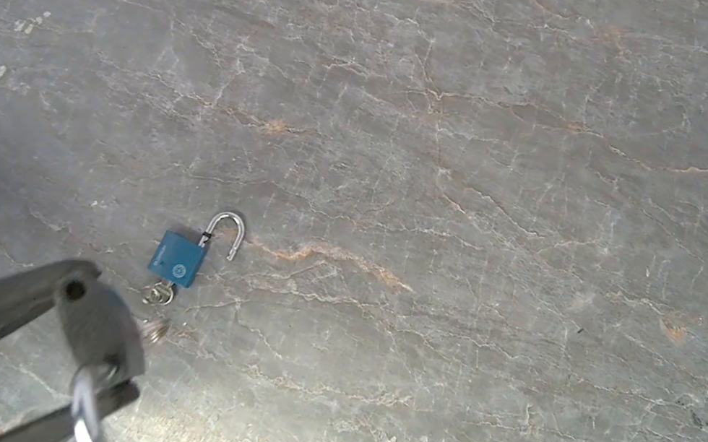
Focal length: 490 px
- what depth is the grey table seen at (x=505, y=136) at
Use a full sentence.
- The grey table seen at (x=505, y=136) sits 43 cm from the camera.
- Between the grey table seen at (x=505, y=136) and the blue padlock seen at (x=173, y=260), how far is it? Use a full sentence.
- Taking depth into account, the blue padlock seen at (x=173, y=260) and the grey table seen at (x=505, y=136) are 31 cm apart.
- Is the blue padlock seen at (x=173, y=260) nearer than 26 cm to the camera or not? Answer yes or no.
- No
